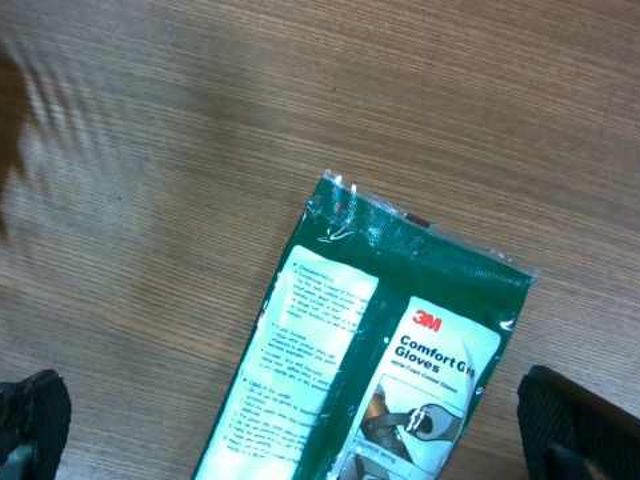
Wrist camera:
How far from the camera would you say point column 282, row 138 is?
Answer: 257 mm
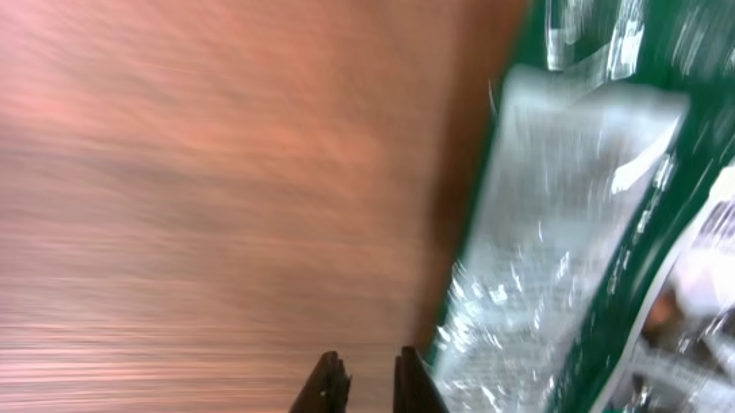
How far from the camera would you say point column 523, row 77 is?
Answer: 122 mm
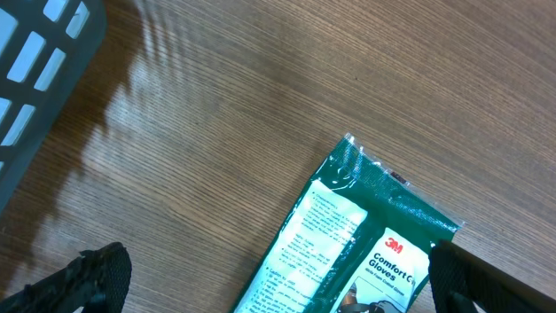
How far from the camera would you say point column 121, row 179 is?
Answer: 223 mm
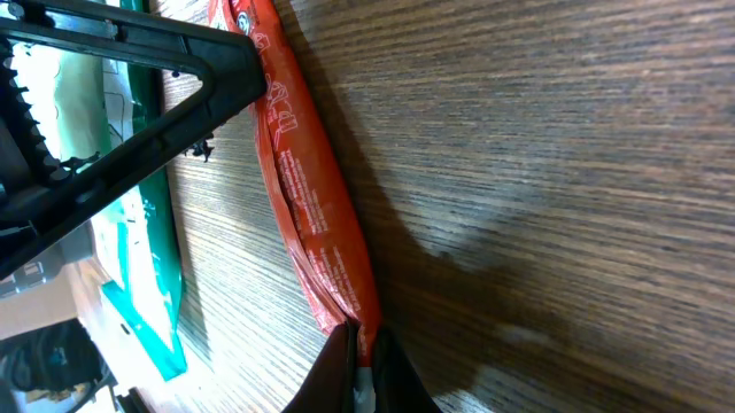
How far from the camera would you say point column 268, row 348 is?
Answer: 157 mm
